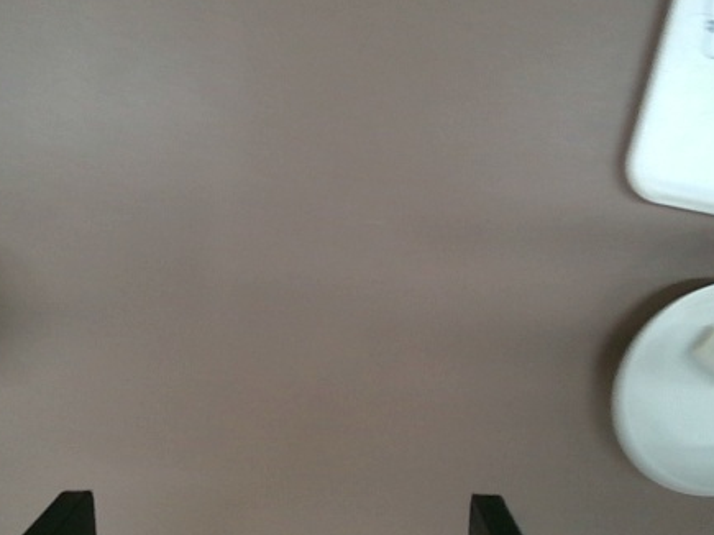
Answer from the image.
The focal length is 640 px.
### Tell me the distance from the viewpoint to the plate at (709, 440). Answer in cm. Reply in plain English.
From the look of it, the plate at (709, 440) is 59.7 cm from the camera.

### Estimate how far from the lens point (319, 383) is. Answer in cm. Reply in plain English.
Relative to the camera, point (319, 383) sits at a depth of 57.4 cm.

### What's the z-distance of point (657, 125) from the camera (cm)? Reply in plain English.
The distance from the camera to point (657, 125) is 54.1 cm.

